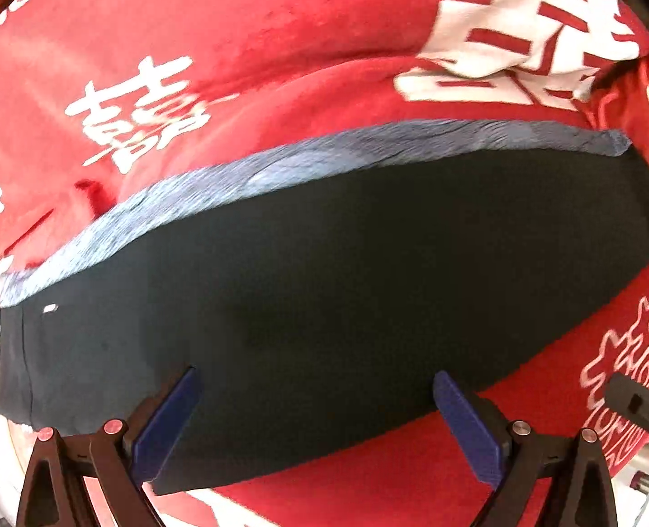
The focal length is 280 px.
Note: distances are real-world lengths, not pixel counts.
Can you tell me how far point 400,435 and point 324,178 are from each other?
0.537 feet

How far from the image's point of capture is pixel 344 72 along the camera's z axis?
0.648ft

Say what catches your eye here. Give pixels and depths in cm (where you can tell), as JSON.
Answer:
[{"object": "blue-grey patterned strip", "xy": [313, 159], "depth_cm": 17.2}, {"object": "black pants", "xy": [335, 294], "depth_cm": 15.5}, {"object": "small white label", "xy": [50, 308]}, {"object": "red blanket", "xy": [267, 68], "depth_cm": 20.1}]

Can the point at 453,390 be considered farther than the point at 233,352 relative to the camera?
No

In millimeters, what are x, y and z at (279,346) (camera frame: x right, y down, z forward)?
(-25, 46, 150)

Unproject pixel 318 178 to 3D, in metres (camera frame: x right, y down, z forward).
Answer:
(-0.004, -0.055, 0.174)

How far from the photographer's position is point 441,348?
0.14 m

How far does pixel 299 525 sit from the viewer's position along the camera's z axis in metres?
0.12

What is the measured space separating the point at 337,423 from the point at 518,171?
21.6 centimetres

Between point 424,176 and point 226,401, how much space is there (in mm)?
190

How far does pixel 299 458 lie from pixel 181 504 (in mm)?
109

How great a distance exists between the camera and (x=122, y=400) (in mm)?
155

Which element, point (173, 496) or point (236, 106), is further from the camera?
point (236, 106)

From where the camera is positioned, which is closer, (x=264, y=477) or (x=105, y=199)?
(x=264, y=477)

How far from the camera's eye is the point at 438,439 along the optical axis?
13.1 cm

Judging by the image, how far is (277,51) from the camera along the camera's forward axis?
179 mm

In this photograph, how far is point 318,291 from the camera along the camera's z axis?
6.16 inches

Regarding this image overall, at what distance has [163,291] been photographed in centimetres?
17.0
